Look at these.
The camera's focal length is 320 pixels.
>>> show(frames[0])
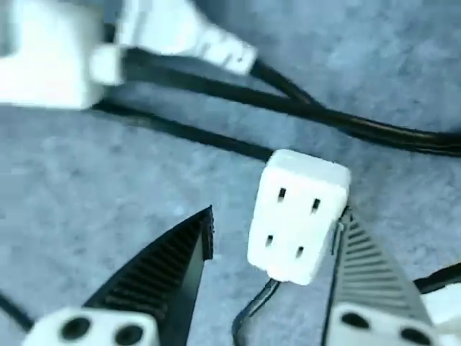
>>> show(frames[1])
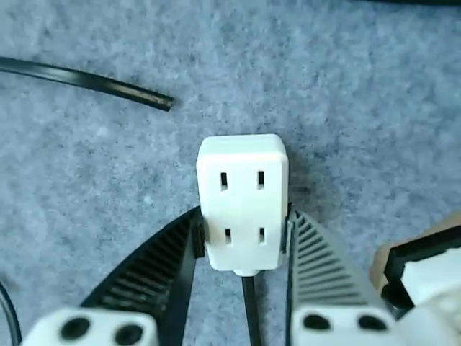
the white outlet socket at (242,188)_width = 2.9 centimetres.
